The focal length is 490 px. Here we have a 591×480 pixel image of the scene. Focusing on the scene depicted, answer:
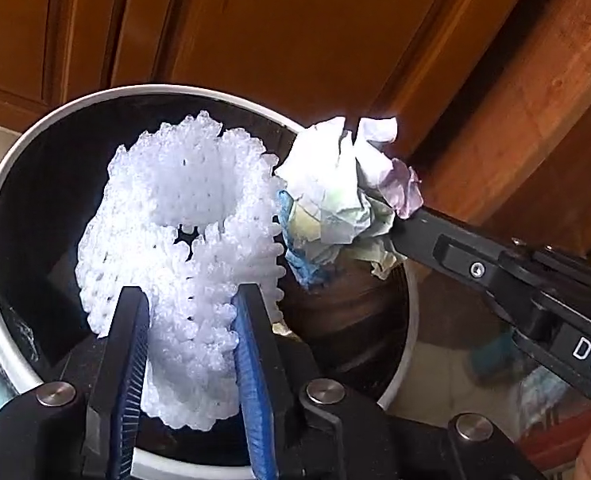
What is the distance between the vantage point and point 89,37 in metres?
0.488

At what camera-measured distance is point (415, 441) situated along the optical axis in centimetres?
7.7

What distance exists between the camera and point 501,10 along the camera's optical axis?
41.6cm

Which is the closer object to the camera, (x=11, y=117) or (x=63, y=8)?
(x=63, y=8)

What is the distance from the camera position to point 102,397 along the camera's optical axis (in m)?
0.075

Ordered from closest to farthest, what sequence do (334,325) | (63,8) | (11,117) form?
(334,325) < (63,8) < (11,117)

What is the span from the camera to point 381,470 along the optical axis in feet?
0.215

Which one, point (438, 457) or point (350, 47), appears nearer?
point (438, 457)

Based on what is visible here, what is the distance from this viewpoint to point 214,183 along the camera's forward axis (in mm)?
157

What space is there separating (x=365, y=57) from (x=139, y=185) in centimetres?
38.9

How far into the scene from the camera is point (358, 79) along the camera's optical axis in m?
0.502

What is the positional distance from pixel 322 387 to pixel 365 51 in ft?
1.473

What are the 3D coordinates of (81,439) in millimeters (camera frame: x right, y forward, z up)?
(-32, 69, -33)

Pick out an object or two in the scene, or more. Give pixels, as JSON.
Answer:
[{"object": "open trash bin", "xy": [7, 220]}, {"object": "white foam net sleeve", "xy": [182, 236]}]

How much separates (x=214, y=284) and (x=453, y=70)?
0.435 metres

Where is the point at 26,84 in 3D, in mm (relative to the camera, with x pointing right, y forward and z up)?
(-345, 554, 196)

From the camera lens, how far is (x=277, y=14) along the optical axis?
45.2 cm
